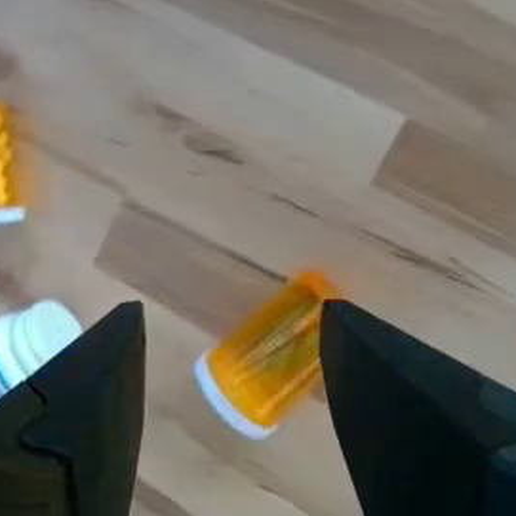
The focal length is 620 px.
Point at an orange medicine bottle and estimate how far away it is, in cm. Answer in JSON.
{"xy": [258, 372], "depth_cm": 26.1}
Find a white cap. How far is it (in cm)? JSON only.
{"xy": [250, 429], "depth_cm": 26.0}
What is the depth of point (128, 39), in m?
0.301
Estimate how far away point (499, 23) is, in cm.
25.1
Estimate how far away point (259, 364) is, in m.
0.262
